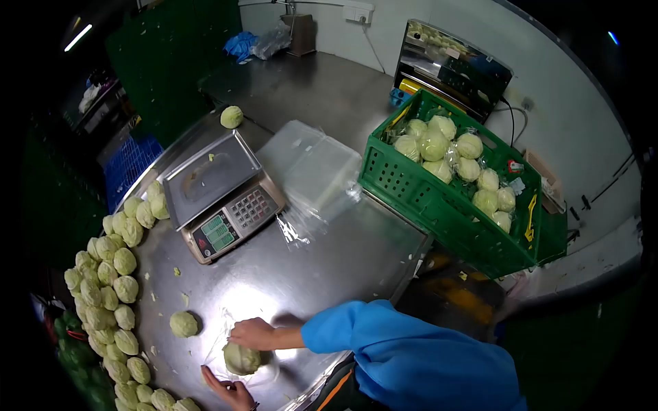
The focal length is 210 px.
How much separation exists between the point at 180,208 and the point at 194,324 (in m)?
0.359

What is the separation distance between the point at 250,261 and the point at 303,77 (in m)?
1.332

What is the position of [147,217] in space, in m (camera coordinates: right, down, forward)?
(-0.730, 0.062, 0.562)

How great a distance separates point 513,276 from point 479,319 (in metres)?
0.444

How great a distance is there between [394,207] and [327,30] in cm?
130.4

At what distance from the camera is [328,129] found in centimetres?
142.2

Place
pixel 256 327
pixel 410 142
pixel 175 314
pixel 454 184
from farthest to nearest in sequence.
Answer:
1. pixel 454 184
2. pixel 410 142
3. pixel 175 314
4. pixel 256 327

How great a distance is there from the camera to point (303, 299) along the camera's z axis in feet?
1.778

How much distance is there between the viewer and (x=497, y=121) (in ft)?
2.404

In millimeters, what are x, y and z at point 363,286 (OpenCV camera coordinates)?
(71, 239, 560)

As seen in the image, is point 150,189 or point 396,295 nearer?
point 396,295

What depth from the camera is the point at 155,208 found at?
54.8 cm

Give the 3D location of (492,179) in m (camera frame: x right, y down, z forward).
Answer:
(0.606, -0.089, 0.663)

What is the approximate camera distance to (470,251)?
1.828 ft

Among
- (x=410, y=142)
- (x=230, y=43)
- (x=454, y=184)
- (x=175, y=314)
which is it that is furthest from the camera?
(x=230, y=43)

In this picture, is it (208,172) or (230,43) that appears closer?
(208,172)

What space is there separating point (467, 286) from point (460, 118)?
4.261ft

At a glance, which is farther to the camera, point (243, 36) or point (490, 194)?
point (243, 36)

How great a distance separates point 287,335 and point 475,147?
80.8cm

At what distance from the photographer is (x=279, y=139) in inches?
30.07

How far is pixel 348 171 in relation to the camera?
72.1 centimetres

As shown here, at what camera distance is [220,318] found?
0.487 meters

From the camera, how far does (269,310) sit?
514 millimetres
